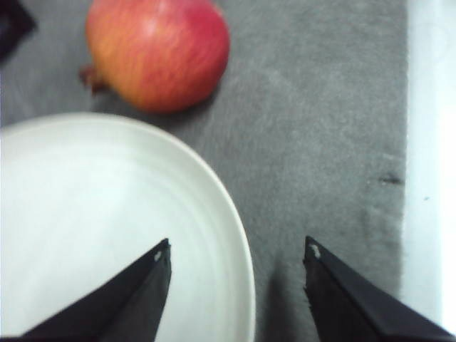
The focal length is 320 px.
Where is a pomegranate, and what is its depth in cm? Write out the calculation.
Position in the image: (159, 51)
Edge pixels: (92, 56), (227, 56)
Size in the image = 227 - 92 = 135 px
Actual size ≈ 7.3 cm
Depth = focal length * actual size / size in the image = 320 * 7.3 / 135 = 17.3 cm
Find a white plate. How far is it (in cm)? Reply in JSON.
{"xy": [98, 185], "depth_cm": 19.3}
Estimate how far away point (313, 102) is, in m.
0.20
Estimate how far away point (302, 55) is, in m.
0.23
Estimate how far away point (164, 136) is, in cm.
17.9
